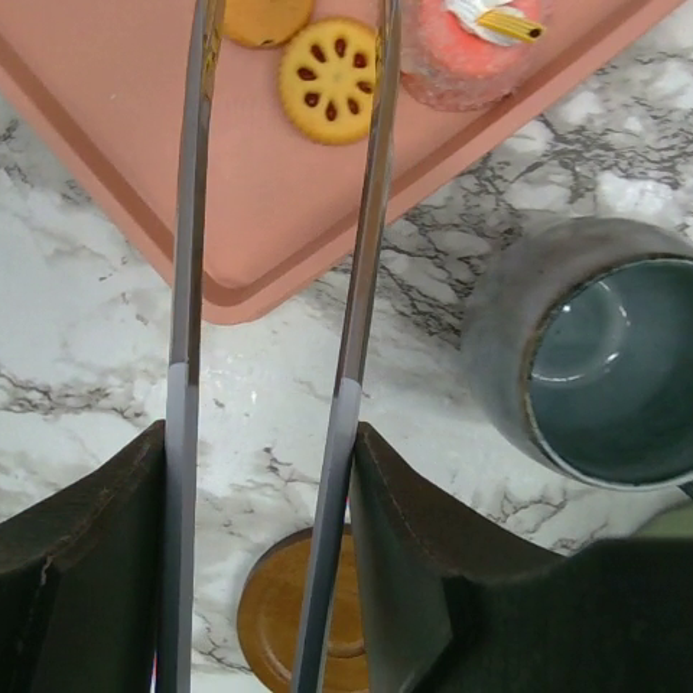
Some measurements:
Prompt: In this wrist-camera shot, is the grey-blue mug at 621,345 to the right or the left of the tray at 81,58?
Response: right

Prompt: Which direction on screen, down or up, brings the tray at 81,58 to the grey-blue mug at 621,345?
Response: down

Prompt: Given a maximum fingertip travel of 10 cm, is the yellow cookie at 327,68 out of reach of the gripper? True or false?
Response: true

Prompt: Which way must the pink cake at 464,71 move to be centred horizontally in the photo, right or left?
Response: left

Prompt: If the robot picked up the grey-blue mug at 621,345 and carried it over to the pink cake at 464,71, would it move up or down in the image?
Response: up

Prompt: Say the robot moves its gripper 7 cm forward in the direction it's pointing. Would the fingertips end up short of where they'd be level with the tray at 81,58? True or false?
Response: true

